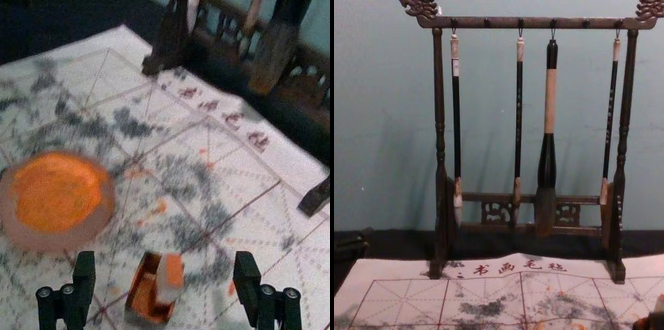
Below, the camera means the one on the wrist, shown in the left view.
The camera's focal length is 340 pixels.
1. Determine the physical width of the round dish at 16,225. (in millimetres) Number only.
93
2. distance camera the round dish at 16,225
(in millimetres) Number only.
258
